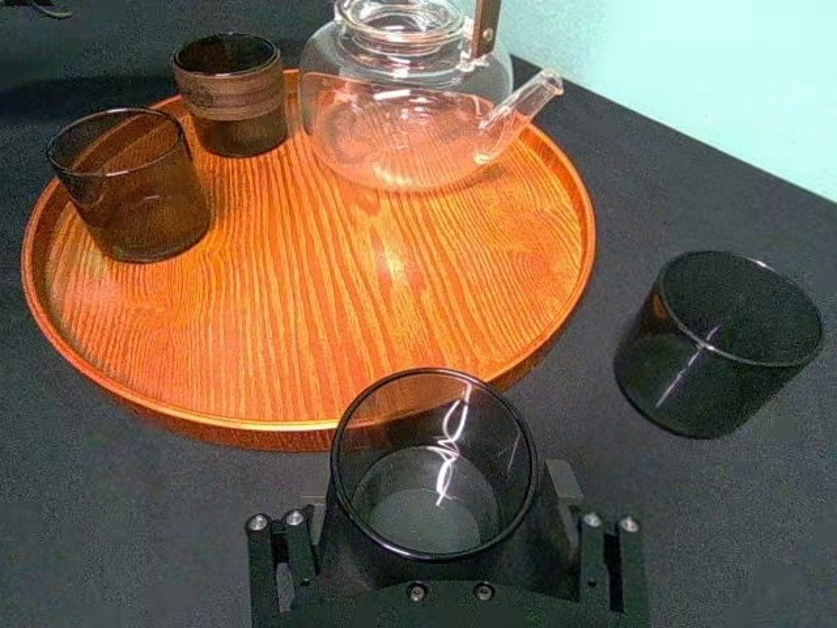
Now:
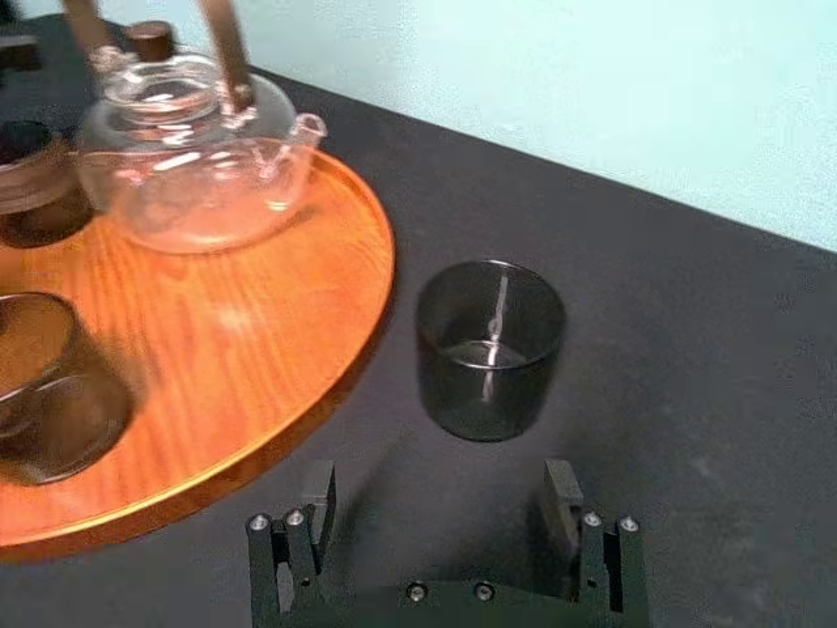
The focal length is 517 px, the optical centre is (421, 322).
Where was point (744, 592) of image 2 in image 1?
out of view
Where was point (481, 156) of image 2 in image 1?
[672, 146]
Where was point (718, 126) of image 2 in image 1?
out of view
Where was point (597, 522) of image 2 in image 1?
on the gripper
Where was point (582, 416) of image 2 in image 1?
[790, 433]
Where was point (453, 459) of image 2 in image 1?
[652, 446]
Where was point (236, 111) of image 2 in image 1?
[473, 56]
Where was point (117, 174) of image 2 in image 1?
[339, 98]
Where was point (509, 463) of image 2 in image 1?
[712, 463]
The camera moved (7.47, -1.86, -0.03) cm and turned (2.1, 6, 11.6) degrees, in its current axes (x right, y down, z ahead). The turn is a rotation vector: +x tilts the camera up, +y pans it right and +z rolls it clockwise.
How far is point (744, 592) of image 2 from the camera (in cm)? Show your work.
In image 1: out of view, so can't triangulate
Depth by eye ≈ 19.7 cm
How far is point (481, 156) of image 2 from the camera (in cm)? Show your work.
In image 1: (672, 146)
Lens distortion: small
Corrected for the turn = (672, 146) rotated by (-2.1, -6, -11.6) degrees = (570, 134)
Parallax in x = 570 − 481 = 89 px
Pixels from centre = 570 − 421 = 149 px
Depth = (focal length × move right − pixels from centre × move ahead) / parallax = (517 × 7.47 − 149 × (-0.03)) / 89 = (3861.99 − (-4.47)) / 89 = 3866.46 / 89 = 43.4 cm
